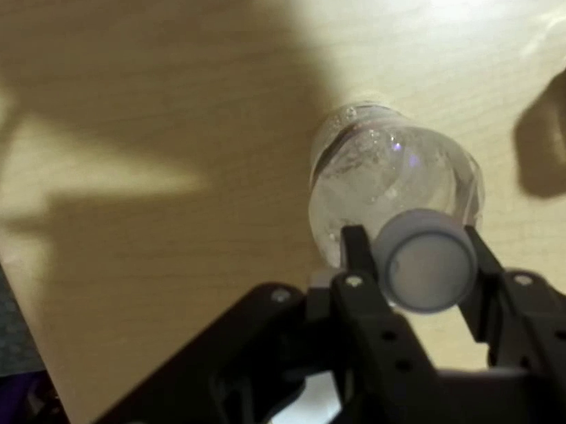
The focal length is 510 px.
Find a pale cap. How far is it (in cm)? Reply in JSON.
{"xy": [427, 275], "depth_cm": 15.0}
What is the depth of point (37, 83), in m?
0.32
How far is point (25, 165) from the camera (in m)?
0.33
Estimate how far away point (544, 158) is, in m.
0.33
